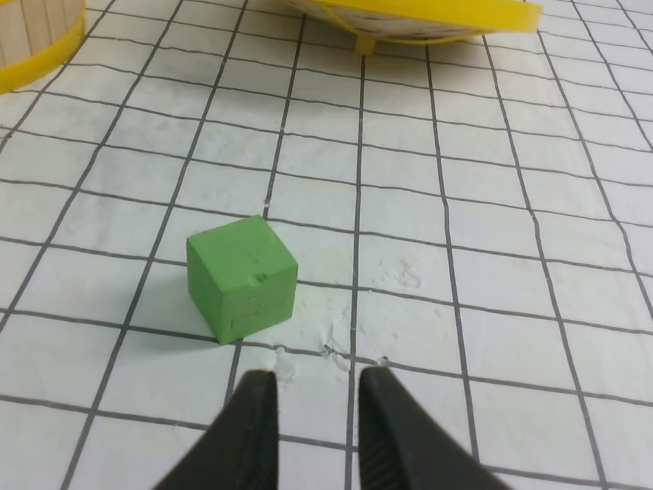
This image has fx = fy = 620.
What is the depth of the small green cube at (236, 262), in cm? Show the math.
Real size ≈ 4.6 cm
Endpoints: (222, 226), (263, 328)
Size in pixels = √((263 − 222)² + (328 − 226)²) = 110 px
Depth = focal length × real size ÷ size in pixels = 620 × 4.6 ÷ 110 = 25.9 cm
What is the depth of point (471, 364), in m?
0.27
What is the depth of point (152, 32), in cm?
44.7
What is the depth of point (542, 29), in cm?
50.7
